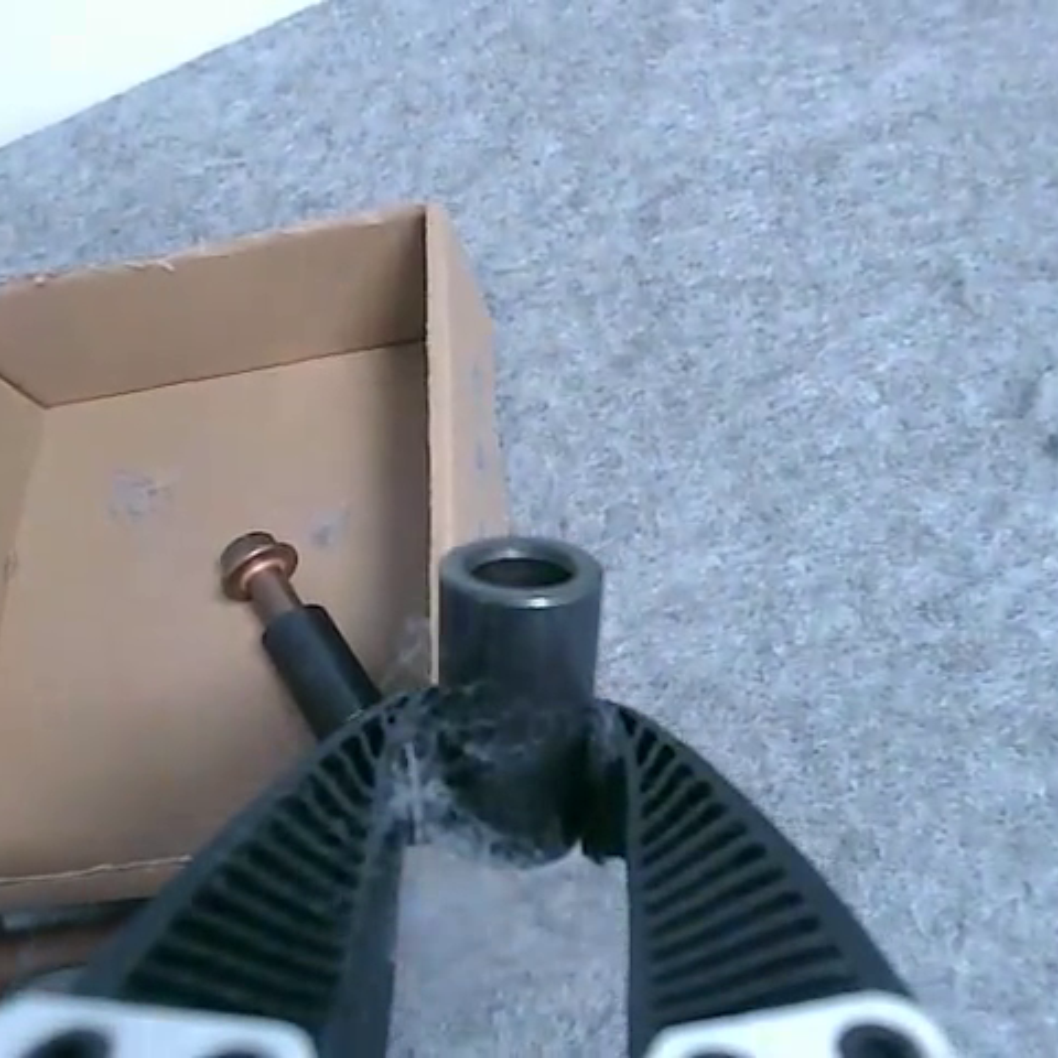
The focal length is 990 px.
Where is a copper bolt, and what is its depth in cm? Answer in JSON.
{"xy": [258, 563], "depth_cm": 25.8}
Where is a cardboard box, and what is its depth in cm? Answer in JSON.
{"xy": [67, 710], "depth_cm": 26.4}
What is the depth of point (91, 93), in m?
0.373
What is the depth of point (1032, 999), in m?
0.198
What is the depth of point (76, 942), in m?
0.233
